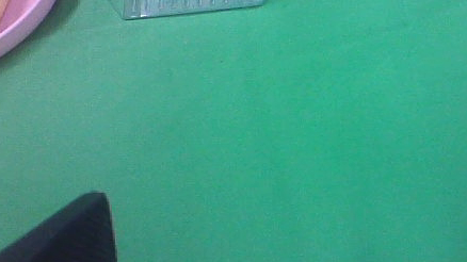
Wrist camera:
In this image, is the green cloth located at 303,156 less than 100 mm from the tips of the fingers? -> No
